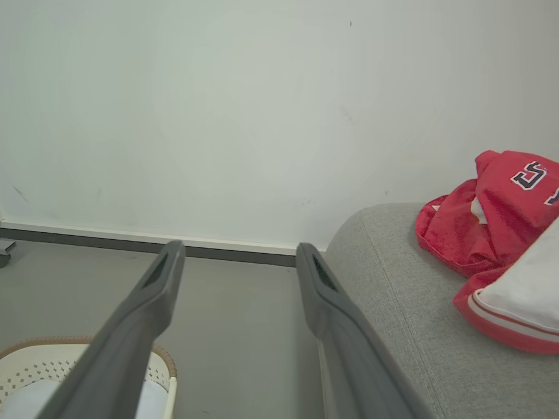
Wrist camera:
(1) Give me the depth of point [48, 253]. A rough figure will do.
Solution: ~77 cm
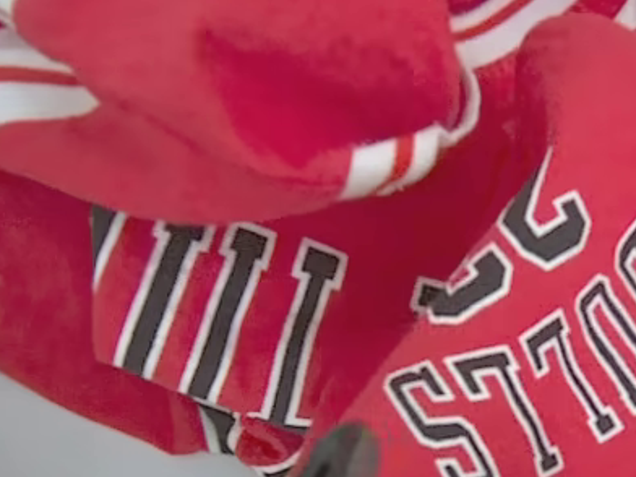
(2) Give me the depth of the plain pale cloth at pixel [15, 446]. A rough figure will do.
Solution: ~24 cm
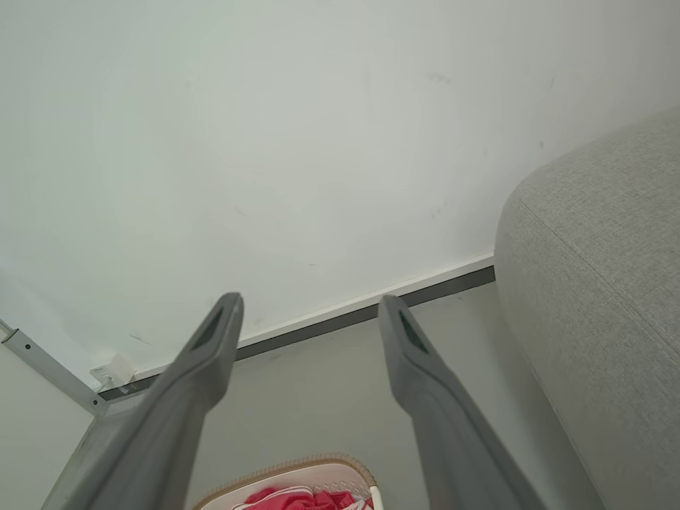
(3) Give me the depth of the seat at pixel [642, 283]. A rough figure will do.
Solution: ~24 cm
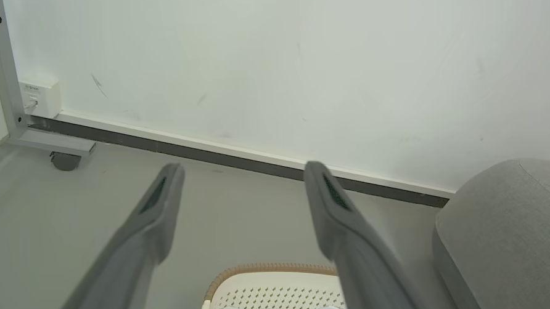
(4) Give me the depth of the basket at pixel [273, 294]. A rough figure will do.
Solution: ~50 cm
